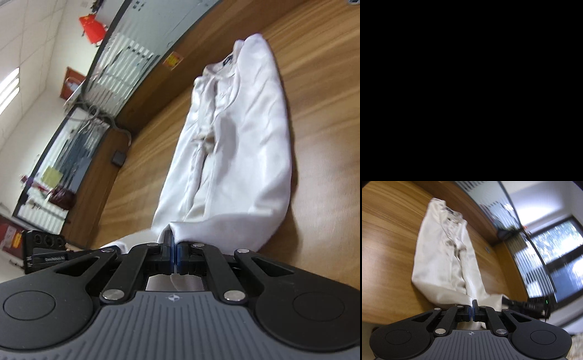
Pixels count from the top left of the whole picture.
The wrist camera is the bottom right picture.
Say the depth of the white shirt seen at column 445, row 258. Give it in millimetres. Use a full sentence.
Along the camera's viewing axis, the white shirt seen at column 445, row 258 is 252 millimetres out.

For this image, determine the depth of the surface at column 403, row 285. Give it in millimetres. Use a full sentence.
In camera coordinates, the surface at column 403, row 285 has a depth of 146 millimetres.

Any idea how far the surface at column 403, row 285 is from the white shirt seen at column 445, row 258 in millimetres? Use a full sentence.
The white shirt seen at column 445, row 258 lies at a distance from the surface at column 403, row 285 of about 131 millimetres.

Please tell me the depth of the surface at column 524, row 304 as seen from the camera. Give it in millimetres. Use a full sentence.
The depth of the surface at column 524, row 304 is 315 millimetres.

Compute the depth difference, the surface at column 478, row 313 minus the surface at column 543, row 326. Give it in millimetres. Use a full sentence.
Along the optical axis, the surface at column 478, row 313 is offset behind the surface at column 543, row 326 by 40 millimetres.

If you stretched a string from the surface at column 543, row 326 straight to the surface at column 473, row 306, how long would it be in millimetres? Use a full sentence.
Between the surface at column 543, row 326 and the surface at column 473, row 306, the distance is 79 millimetres.

Which sits further from the lens, the surface at column 494, row 235 or the surface at column 521, row 291? Use a full sentence.
In terms of distance to the camera, between the surface at column 521, row 291 and the surface at column 494, row 235 the larger belongs to the surface at column 494, row 235.

